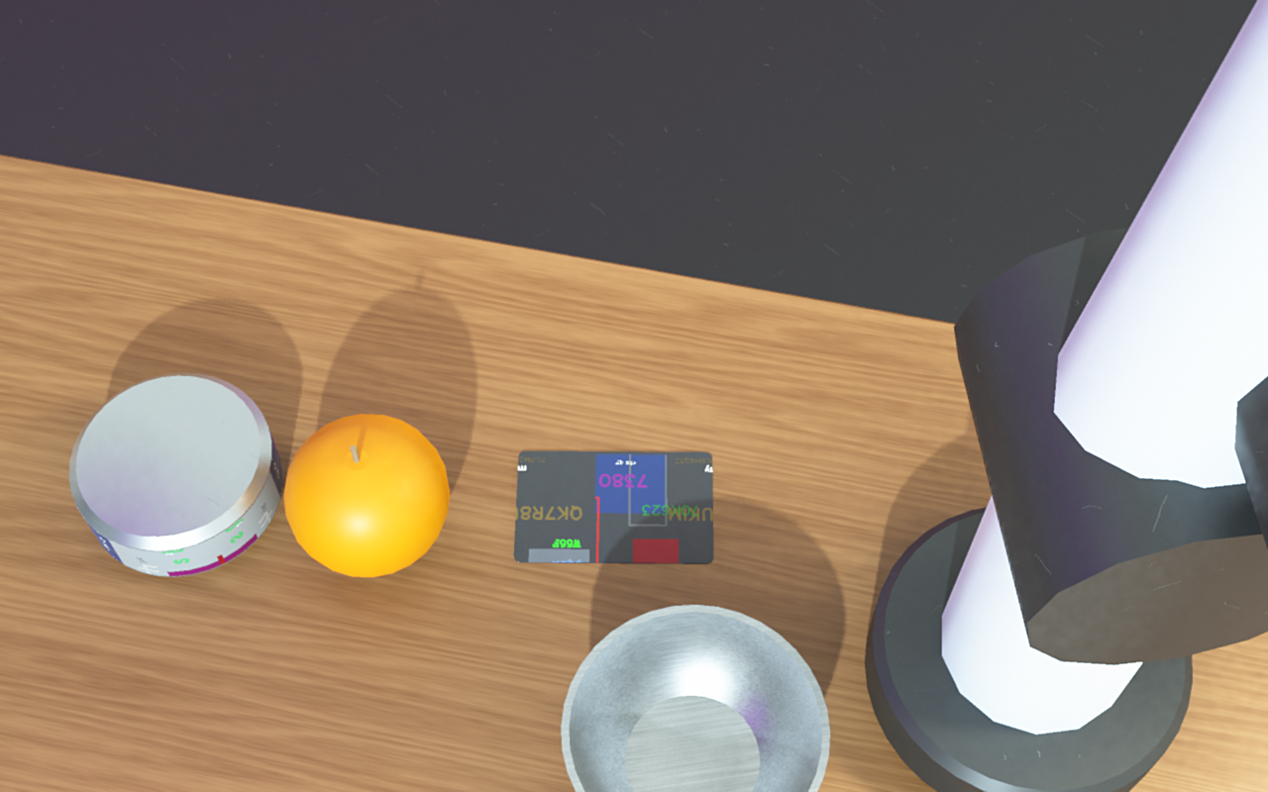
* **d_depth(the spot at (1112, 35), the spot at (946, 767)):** 1093 mm
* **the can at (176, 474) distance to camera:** 708 mm
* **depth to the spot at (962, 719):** 655 mm
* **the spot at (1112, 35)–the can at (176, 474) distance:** 1305 mm
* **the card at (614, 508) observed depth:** 738 mm
